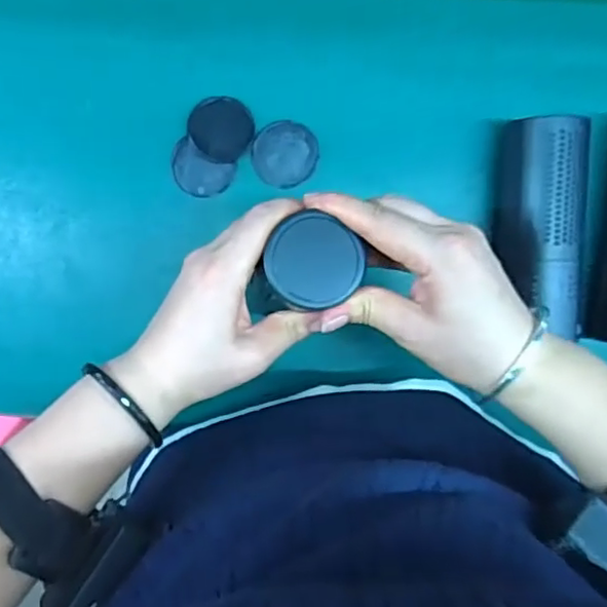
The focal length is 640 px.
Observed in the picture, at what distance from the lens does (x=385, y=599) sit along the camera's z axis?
186 mm

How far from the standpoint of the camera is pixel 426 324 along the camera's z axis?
1.097 feet

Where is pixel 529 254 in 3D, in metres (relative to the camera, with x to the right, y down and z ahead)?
(0.156, -0.035, 0.479)

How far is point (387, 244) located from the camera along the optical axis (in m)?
0.334

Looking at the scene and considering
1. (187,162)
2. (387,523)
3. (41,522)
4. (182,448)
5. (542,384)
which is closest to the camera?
(387,523)

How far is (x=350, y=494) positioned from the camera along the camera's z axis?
285 millimetres

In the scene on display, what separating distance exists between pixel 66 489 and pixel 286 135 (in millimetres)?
314

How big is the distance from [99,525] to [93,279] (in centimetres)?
21.5

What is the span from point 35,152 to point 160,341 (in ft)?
0.805

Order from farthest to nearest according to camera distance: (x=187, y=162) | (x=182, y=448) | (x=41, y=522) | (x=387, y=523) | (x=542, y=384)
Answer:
(x=187, y=162) → (x=182, y=448) → (x=542, y=384) → (x=41, y=522) → (x=387, y=523)

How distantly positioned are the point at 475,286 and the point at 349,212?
0.072 m

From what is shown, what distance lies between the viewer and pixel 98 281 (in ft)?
1.632

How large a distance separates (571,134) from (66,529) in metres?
0.408

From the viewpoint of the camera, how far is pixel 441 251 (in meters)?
0.323

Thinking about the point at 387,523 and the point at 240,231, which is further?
the point at 240,231

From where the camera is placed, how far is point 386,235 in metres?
0.332

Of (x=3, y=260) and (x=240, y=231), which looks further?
(x=3, y=260)

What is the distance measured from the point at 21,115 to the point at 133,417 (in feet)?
0.967

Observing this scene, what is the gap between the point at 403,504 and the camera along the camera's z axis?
0.277 metres

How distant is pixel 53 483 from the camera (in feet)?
0.986

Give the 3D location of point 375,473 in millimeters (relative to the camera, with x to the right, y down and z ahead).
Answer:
(32, 79, 306)

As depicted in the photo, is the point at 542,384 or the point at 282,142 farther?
the point at 282,142

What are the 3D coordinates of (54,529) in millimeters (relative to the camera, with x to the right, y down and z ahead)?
(-121, 110, 299)
